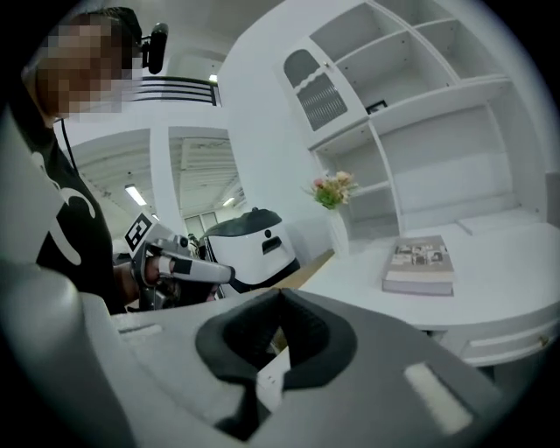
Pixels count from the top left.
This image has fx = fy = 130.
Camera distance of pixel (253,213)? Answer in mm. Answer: about 830 mm
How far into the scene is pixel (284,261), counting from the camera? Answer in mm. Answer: about 903 mm
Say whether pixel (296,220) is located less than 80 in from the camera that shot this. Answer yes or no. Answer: yes
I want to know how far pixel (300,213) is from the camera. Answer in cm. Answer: about 107.0 cm
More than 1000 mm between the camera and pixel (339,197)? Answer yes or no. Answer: no
